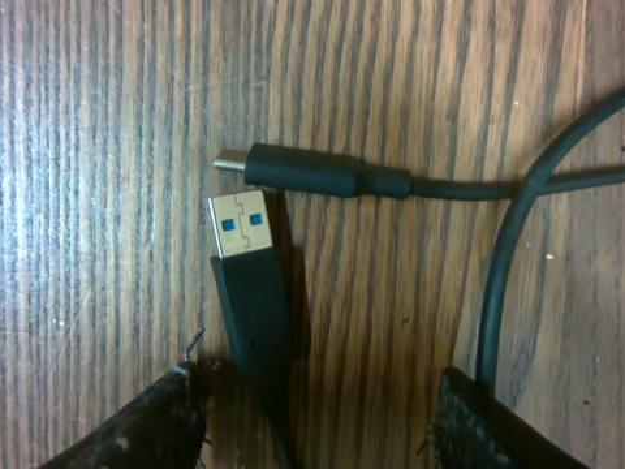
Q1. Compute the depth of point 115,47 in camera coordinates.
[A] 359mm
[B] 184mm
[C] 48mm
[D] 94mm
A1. D

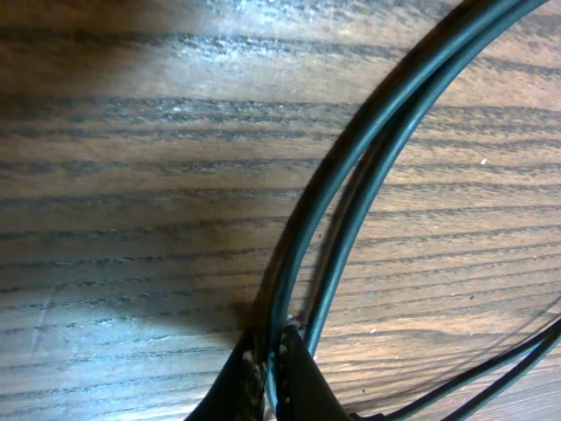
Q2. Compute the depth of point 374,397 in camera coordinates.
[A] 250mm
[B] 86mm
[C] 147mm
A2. C

